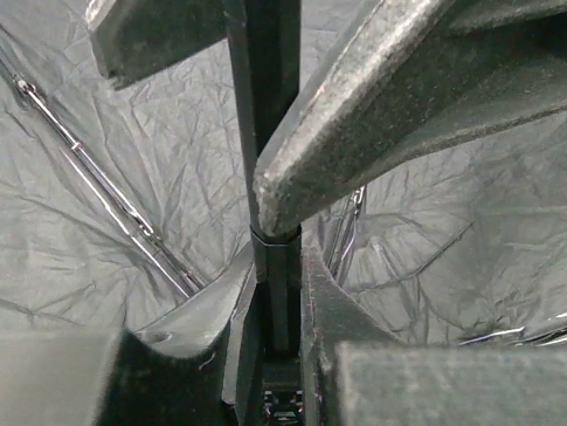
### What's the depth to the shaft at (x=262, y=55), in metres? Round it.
Depth: 0.06 metres.

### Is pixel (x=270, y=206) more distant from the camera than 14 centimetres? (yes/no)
no

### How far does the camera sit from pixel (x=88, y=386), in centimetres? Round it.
Somewhere near 3 centimetres.

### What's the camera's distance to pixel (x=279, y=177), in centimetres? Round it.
7 centimetres, roughly.

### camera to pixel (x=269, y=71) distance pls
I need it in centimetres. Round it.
6 centimetres, roughly.

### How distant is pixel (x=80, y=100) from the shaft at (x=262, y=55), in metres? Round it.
approx 0.43 metres

